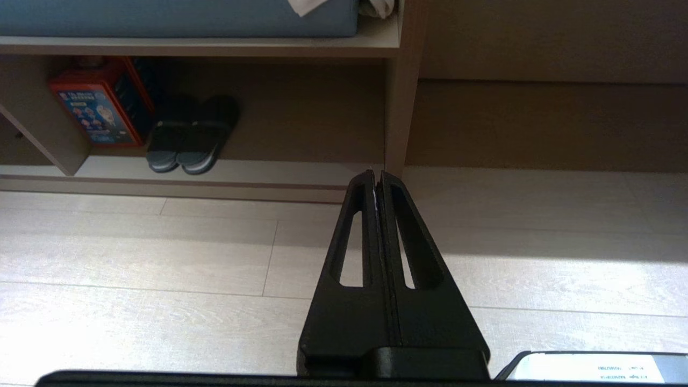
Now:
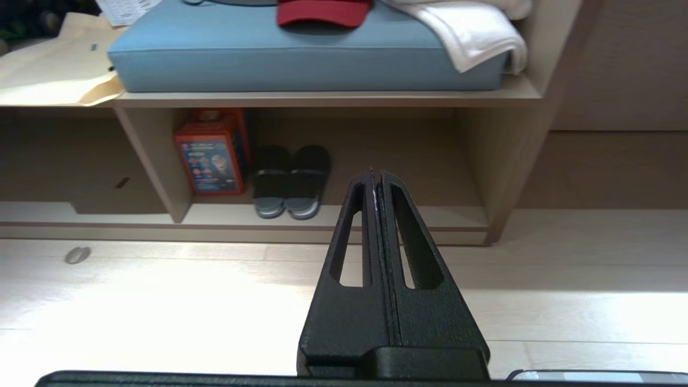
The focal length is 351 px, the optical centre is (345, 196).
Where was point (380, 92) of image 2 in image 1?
[223, 38]
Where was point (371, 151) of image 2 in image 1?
[286, 101]
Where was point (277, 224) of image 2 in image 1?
[170, 178]
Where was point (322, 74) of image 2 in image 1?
[154, 18]
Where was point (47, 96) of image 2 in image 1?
out of view
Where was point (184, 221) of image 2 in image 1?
[77, 174]
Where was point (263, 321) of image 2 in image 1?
[145, 275]
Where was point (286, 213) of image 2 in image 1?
[179, 167]
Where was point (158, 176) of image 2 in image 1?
[29, 128]
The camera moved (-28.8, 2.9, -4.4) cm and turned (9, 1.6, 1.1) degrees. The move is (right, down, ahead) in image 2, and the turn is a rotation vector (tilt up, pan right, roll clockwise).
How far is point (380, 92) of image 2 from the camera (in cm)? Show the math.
Match in image 1: (223, 38)
Lens distortion: small
Without the rotation = (223, 38) rotated by (-9, -1.6, -1.1) degrees = (217, 102)
Disparity in x = 217 - 380 = -163 px
Pixels from centre = 217 - 345 = -128 px
Depth = (focal length × move right - pixels from centre × move ahead) / disparity = (351 × (-28.8) - (-128) × (-4.4)) / (-163) = (-10108.8 - 563.2) / (-163) = -10672 / (-163) = 65.5 cm
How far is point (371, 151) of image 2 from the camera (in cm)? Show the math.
Match in image 1: (286, 101)
Lens distortion: small
Without the rotation = (286, 101) rotated by (-9, -1.6, -1.1) degrees = (276, 159)
Disparity in x = 276 - 371 = -95 px
Pixels from centre = 276 - 345 = -69 px
Depth = (focal length × move right - pixels from centre × move ahead) / disparity = (351 × (-28.8) - (-69) × (-4.4)) / (-95) = (-10108.8 - 303.6) / (-95) = -10412.4 / (-95) = 109.6 cm
